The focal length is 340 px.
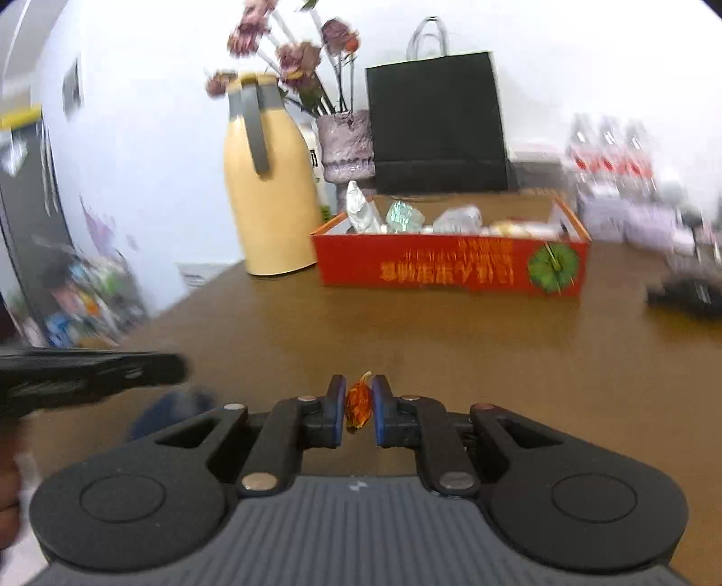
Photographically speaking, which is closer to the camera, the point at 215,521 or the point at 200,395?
the point at 215,521

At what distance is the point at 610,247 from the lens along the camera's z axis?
42.1 centimetres

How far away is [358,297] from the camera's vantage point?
39.4cm

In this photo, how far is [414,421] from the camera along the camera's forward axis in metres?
0.089

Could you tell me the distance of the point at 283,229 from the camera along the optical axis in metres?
0.468

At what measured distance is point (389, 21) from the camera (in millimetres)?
530

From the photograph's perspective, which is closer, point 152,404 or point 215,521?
point 215,521

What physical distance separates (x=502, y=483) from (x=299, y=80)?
0.647 metres

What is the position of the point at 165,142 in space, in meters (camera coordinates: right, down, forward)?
(-0.706, -0.574, 0.968)

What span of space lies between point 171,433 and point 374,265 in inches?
13.30

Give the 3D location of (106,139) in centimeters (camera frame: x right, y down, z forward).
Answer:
(-121.1, -77.2, 111.3)

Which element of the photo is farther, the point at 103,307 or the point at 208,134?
the point at 103,307

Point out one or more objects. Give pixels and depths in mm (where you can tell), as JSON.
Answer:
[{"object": "pale purple vase", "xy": [347, 146], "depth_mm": 612}, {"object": "open red cardboard box", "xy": [451, 265], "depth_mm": 355}, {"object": "round green emblem", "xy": [554, 267], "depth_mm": 307}, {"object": "small orange-red foil-wrapped sweet", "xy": [359, 403]}]

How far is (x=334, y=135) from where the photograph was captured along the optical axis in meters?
0.605

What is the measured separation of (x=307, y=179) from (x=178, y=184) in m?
0.852

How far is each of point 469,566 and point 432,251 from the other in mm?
340

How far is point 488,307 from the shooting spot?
330mm

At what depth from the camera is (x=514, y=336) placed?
282 millimetres
